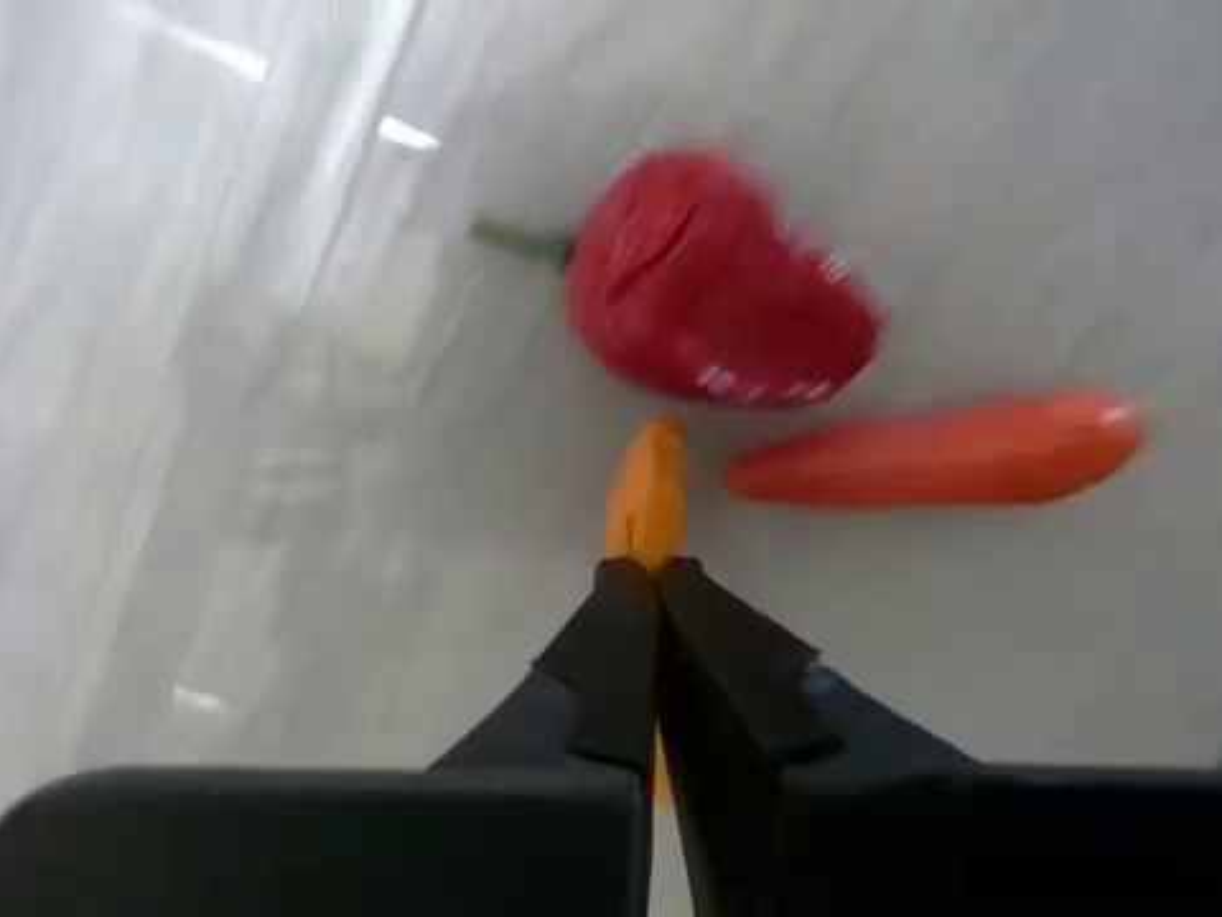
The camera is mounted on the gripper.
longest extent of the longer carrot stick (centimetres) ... 6
